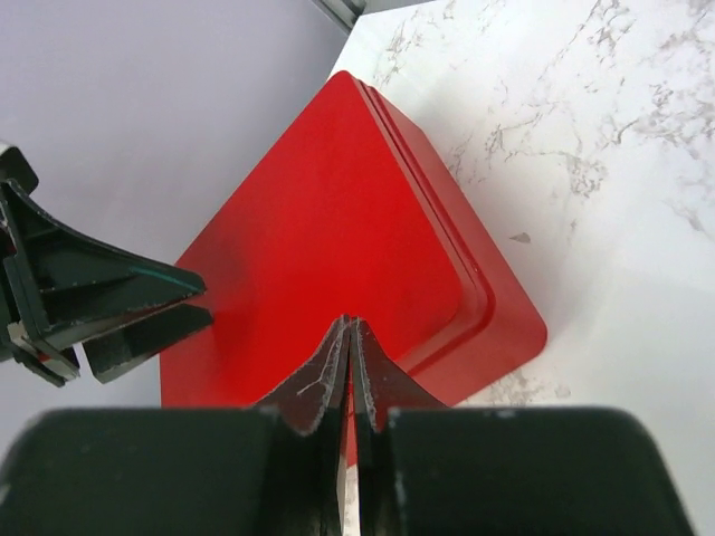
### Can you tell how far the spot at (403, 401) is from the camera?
Depth: 8.0 cm.

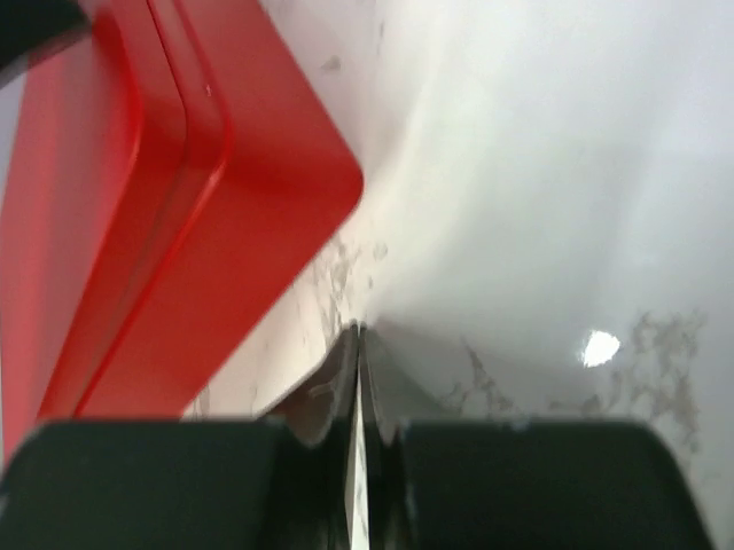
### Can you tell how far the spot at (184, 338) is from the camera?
Depth: 17.5 cm.

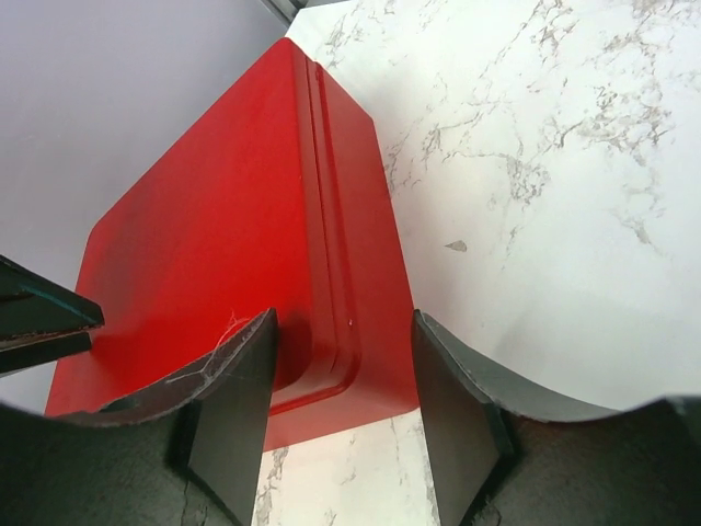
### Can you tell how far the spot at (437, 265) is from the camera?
Depth: 21.3 cm.

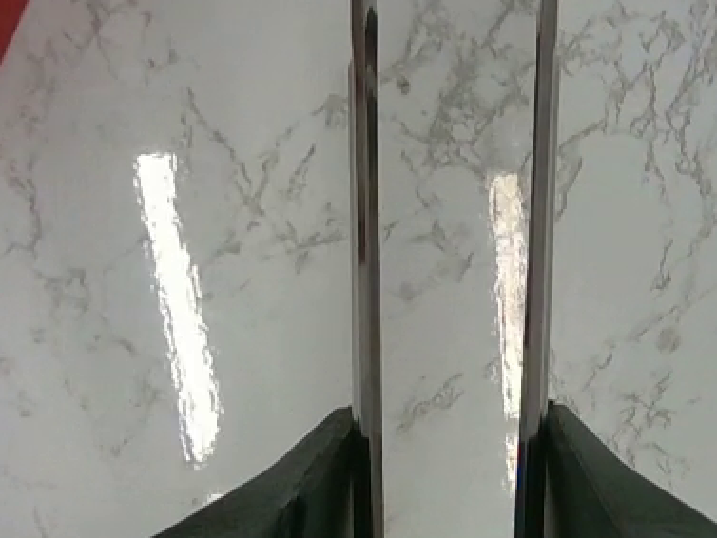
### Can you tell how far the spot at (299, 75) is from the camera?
Depth: 31.6 cm.

